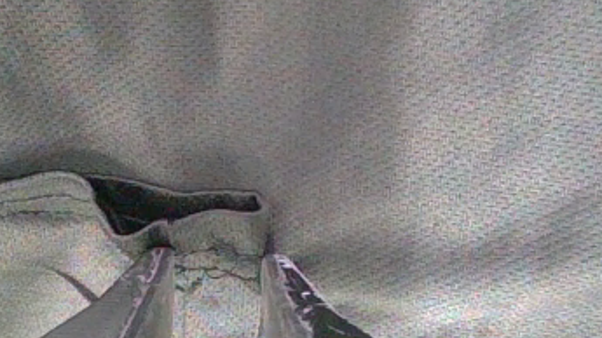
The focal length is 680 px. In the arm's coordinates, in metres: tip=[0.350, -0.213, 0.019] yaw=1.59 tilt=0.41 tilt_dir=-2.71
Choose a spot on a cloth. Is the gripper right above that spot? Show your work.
Cloth: at (451, 13)
Where the gripper would land: (218, 269)
Offset right in the picture ≈ 0.041 m
Offset up in the picture ≈ 0.058 m
Picture right, in the arm's axes = (cos(yaw), sin(yaw)) = (cos(1.59), sin(1.59)) = (-0.019, 1.000)
Picture up, in the arm's axes = (-sin(yaw), cos(yaw)) = (-1.000, -0.019)
Move = offset right · picture right + offset up · picture up = 0.041 · (-0.019, 1.000) + 0.058 · (-1.000, -0.019) = (-0.059, 0.040) m
New position = tip + move = (0.350, -0.213) + (-0.059, 0.040) = (0.291, -0.173) m
Length of the move = √((-0.059)² + 0.040²) = 0.071 m
Lined up (within 0.02 m)? 0.071 ≥ 0.02, so no
